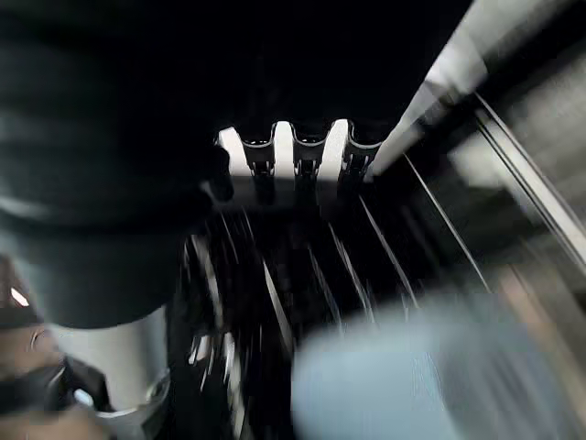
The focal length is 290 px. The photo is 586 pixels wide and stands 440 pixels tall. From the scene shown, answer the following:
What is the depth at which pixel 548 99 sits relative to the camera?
0.19 m

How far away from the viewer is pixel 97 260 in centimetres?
6.9

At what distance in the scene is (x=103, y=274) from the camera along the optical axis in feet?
0.24

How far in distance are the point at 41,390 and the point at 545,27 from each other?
0.32m

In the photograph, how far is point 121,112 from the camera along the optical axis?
48mm

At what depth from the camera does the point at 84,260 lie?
6.7 cm

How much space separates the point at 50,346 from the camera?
22.1 centimetres

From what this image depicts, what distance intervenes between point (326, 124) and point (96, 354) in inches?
4.83

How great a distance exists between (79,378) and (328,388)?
14.7 centimetres

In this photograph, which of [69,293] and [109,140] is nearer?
[109,140]

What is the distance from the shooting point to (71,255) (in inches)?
2.55

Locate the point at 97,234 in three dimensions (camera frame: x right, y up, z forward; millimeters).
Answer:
(-39, 0, 61)

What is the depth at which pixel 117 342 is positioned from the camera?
0.367 feet

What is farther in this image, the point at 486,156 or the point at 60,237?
the point at 486,156

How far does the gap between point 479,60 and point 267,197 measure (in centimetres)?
15.4

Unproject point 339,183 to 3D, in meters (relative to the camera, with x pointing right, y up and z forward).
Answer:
(0.032, 0.027, 0.158)

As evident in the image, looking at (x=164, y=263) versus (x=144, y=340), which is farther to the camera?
(x=144, y=340)
